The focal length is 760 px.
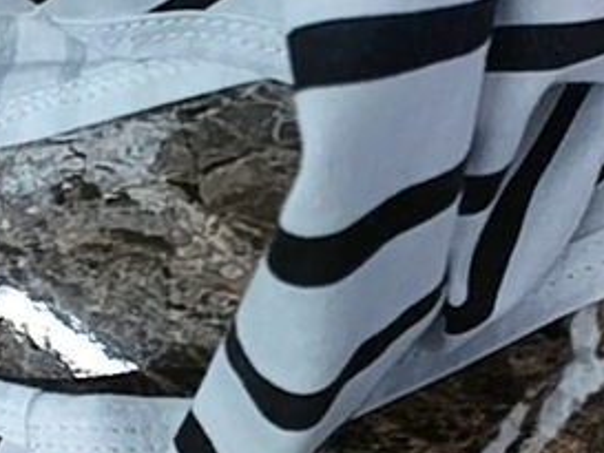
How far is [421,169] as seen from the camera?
0.235 feet

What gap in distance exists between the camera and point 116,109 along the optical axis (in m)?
0.140

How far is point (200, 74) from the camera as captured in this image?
5.27 inches

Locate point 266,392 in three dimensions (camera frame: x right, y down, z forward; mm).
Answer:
(-4, 17, 78)

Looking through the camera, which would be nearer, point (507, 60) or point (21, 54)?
point (507, 60)

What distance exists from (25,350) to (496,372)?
0.090m

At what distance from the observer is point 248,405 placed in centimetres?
8.0

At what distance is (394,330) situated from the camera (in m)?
0.084

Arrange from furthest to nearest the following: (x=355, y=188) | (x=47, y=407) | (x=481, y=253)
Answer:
(x=47, y=407), (x=481, y=253), (x=355, y=188)

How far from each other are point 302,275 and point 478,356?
59mm

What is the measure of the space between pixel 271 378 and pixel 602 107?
0.191ft

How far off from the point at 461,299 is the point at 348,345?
0.107 ft

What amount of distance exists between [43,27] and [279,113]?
0.052 meters

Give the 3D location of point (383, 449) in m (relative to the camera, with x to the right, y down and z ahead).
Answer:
(0.014, 0.038, 0.126)

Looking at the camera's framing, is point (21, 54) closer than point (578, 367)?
No

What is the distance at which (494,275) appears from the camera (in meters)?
0.105

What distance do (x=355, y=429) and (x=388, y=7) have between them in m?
0.084

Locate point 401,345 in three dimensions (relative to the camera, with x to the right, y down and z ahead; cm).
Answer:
(1.2, 1.4, 8.8)

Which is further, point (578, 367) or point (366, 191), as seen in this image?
point (578, 367)

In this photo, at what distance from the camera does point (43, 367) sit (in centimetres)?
14.2

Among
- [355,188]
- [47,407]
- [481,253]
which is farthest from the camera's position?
[47,407]

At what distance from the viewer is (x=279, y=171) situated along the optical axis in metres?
0.132

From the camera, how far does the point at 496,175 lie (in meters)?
0.093
